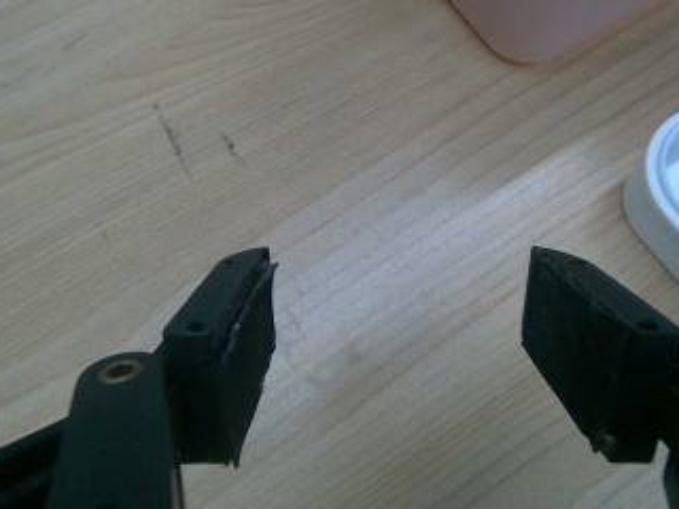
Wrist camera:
**Question:** Camera-to-surface at (41, 268) range? Report lengths in centimetres. Tell me briefly.
**Answer:** Approximately 19.1 cm.

**Question:** From where this photo was taken, how far away is the surface at (573, 211)? Report lengths in centimetres. Tell me briefly.
**Answer:** Estimated at 17.5 cm.

**Question:** What's the distance from my viewpoint to the surface at (573, 166)? Report lengths in centimetres. Tell me briefly.
**Answer:** 18.0 cm.

